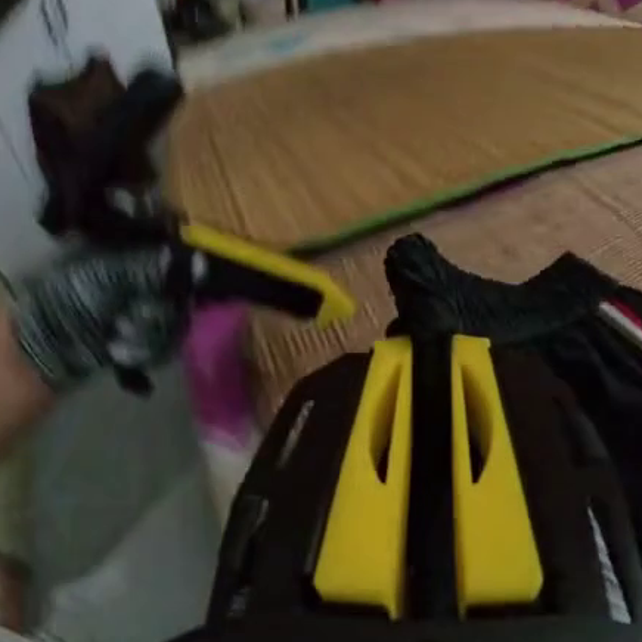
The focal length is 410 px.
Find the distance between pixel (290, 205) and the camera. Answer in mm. about 545 mm
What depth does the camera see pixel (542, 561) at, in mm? about 54 mm
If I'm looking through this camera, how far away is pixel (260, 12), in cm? about 212.6 cm
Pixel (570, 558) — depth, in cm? about 5.2 cm
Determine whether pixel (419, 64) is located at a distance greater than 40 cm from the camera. yes
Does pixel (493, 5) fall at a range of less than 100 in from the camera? yes
